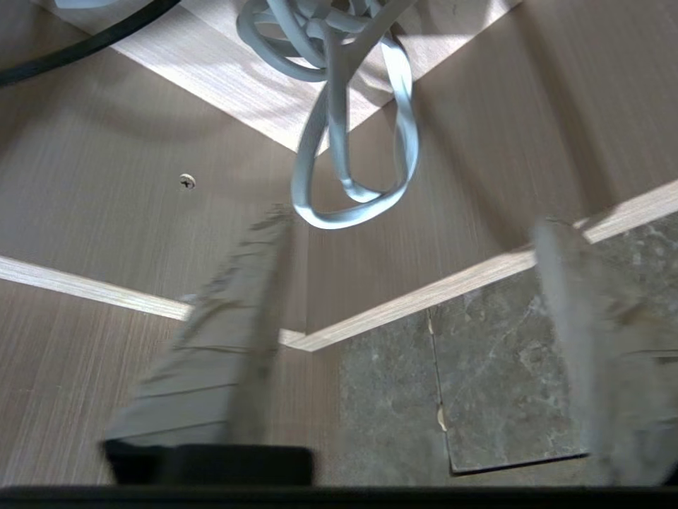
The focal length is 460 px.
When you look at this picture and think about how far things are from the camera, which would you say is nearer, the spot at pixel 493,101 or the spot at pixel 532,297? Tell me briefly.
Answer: The spot at pixel 493,101, I think.
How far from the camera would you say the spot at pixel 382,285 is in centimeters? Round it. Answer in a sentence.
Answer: It's 21 centimetres away.
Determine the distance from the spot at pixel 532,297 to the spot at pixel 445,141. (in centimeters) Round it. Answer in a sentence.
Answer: That's roughly 13 centimetres.
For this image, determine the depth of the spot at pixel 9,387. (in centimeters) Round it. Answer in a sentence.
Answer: The spot at pixel 9,387 sits about 18 centimetres away.
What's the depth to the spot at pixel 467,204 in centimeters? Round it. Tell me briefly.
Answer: About 18 centimetres from the camera.
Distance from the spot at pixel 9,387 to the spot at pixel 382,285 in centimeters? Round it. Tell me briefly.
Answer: Around 15 centimetres.
